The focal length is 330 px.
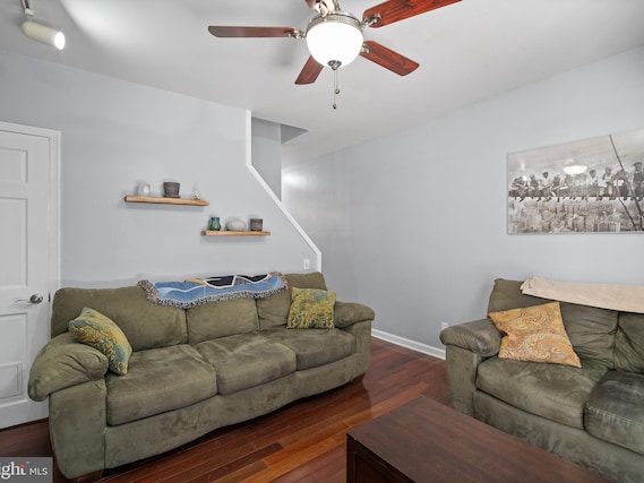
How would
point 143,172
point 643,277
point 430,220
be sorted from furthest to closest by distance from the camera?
point 430,220
point 143,172
point 643,277

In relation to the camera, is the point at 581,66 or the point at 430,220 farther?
the point at 430,220

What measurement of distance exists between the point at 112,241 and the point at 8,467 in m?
1.60

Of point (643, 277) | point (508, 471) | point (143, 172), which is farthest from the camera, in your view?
point (143, 172)

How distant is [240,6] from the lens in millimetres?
1970

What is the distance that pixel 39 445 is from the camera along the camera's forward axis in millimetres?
2262

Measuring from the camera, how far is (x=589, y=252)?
256 centimetres

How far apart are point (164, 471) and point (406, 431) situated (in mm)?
1458

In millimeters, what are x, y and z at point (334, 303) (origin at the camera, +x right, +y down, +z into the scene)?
(124, 594, 3162)

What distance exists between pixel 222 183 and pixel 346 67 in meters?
1.69

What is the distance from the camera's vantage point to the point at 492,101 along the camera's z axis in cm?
317

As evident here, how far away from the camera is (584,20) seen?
2.02 meters

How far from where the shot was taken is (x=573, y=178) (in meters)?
2.63

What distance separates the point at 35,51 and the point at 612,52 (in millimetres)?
4282

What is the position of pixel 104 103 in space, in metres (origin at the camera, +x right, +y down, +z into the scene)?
(-1.83, -1.17, 2.89)

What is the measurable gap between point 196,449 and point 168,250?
172 cm

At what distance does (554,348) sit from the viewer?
2148mm

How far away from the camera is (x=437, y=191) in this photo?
144 inches

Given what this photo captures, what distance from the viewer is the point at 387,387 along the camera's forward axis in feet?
9.67

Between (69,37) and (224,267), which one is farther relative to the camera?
(224,267)

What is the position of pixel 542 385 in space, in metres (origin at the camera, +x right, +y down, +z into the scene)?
(1.31, 0.85, 1.92)

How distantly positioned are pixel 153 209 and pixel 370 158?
2.74 meters
